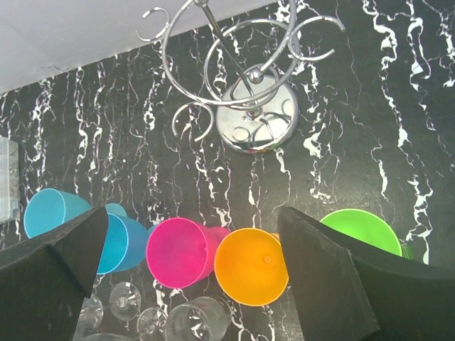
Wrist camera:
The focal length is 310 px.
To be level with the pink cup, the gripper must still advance 116mm.
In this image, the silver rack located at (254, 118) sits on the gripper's right.
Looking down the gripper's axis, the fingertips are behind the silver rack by 323mm.
